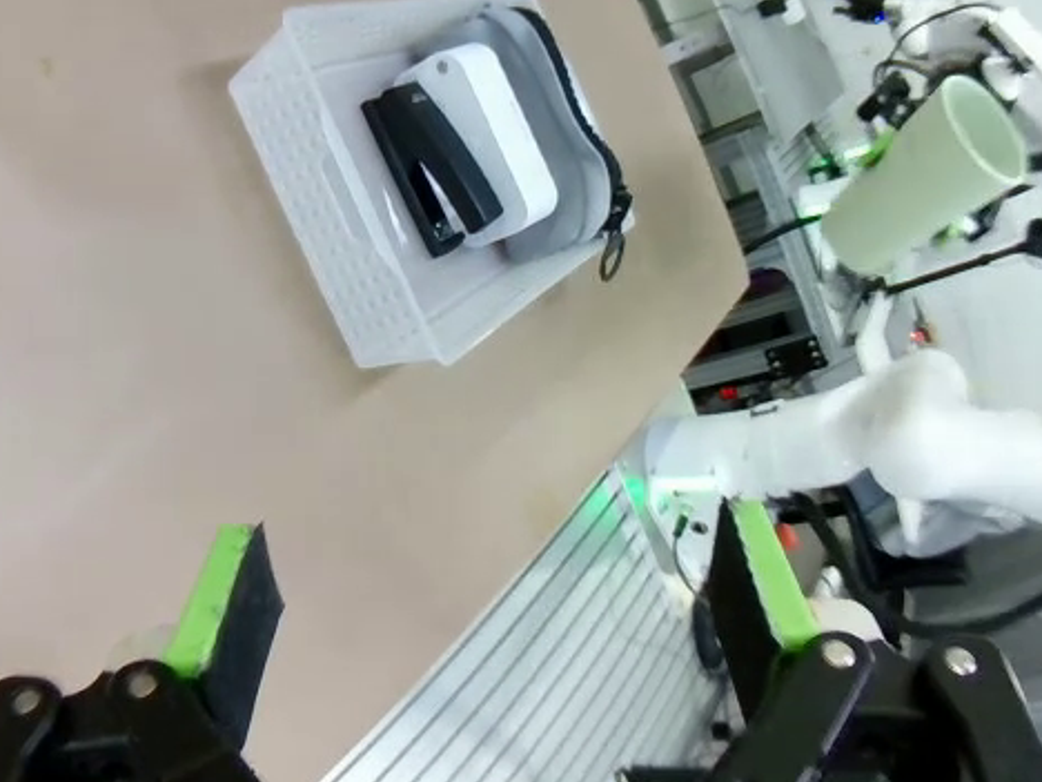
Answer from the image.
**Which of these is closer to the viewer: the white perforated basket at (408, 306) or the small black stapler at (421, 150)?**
white perforated basket

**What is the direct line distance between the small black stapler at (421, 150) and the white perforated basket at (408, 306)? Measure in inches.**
5.7

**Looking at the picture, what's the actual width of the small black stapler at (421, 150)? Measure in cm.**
5.3

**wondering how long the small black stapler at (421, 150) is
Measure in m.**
0.109

